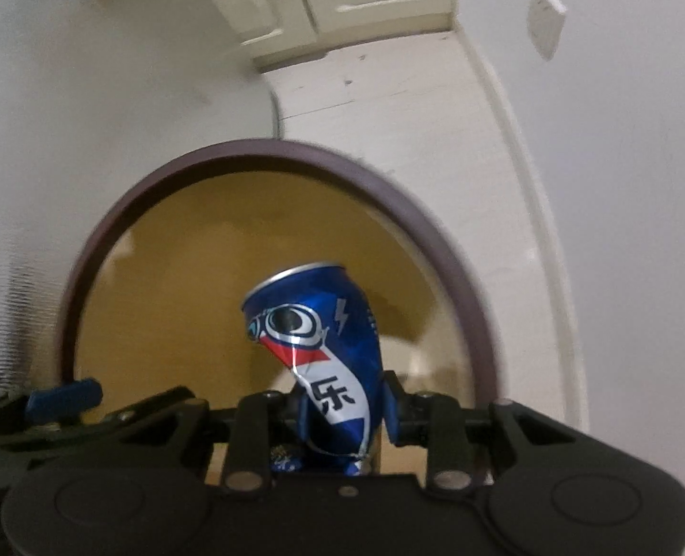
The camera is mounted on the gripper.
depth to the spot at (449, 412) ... 3.3 inches.
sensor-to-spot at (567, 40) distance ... 12.4 inches.
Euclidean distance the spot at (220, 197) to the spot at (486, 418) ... 7.0 inches.
